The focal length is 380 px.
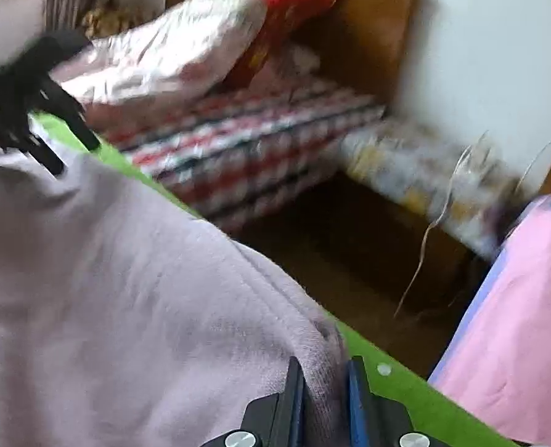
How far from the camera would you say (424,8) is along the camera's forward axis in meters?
1.103

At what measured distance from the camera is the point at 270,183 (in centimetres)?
103.6

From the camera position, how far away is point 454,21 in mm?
1051

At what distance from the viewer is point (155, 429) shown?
0.556 feet

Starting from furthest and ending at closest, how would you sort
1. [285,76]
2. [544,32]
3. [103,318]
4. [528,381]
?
[285,76], [544,32], [528,381], [103,318]

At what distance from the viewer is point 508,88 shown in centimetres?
101.3

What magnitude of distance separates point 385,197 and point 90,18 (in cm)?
192.7

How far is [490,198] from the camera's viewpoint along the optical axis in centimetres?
89.9

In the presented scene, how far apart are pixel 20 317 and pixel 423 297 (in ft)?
3.500

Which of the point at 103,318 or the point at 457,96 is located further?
the point at 457,96

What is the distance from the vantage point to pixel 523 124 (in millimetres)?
1021

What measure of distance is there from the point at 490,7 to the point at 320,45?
68.5 cm

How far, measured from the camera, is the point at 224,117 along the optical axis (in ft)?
3.482

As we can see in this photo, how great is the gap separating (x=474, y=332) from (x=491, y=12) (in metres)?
1.052

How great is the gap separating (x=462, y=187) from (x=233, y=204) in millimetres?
601

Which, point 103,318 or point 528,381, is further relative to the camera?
point 528,381

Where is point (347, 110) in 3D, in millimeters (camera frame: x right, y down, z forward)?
(227, -374, 1190)

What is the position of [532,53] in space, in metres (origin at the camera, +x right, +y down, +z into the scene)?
(0.772, -0.573, 0.909)

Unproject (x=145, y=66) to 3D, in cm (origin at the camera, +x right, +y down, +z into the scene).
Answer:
(-43.5, -52.6, 113.1)

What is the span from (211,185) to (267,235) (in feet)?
1.583

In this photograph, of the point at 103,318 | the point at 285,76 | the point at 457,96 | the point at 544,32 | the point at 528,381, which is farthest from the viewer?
the point at 285,76

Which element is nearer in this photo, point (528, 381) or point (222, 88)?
point (528, 381)

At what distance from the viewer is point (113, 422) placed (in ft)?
0.551
